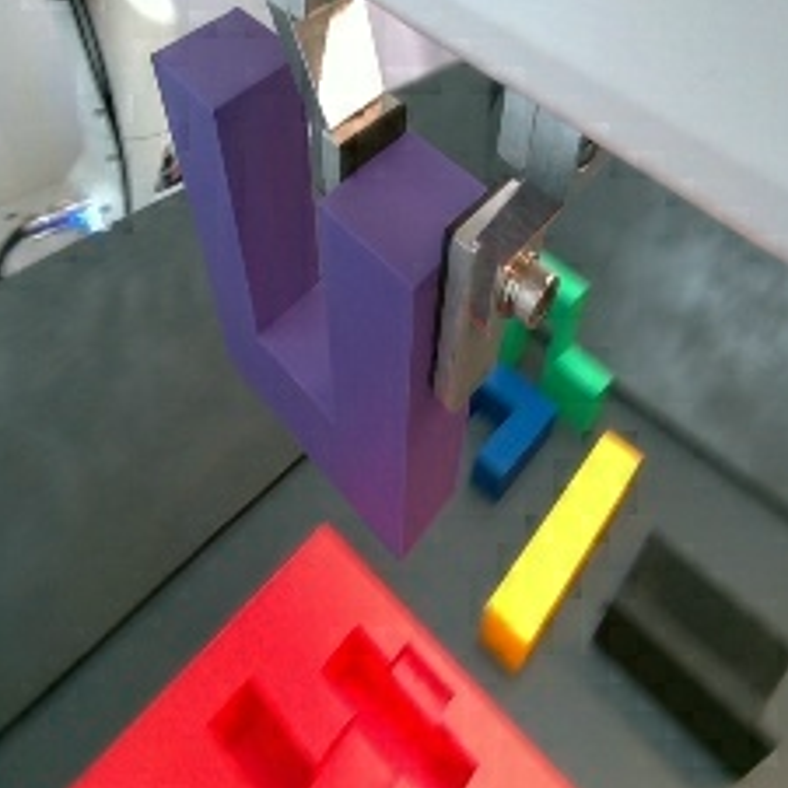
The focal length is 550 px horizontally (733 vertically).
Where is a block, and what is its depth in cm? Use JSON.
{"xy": [516, 614], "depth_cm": 41.0}
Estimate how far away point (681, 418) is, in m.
0.580
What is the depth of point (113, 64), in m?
0.487
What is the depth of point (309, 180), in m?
0.177
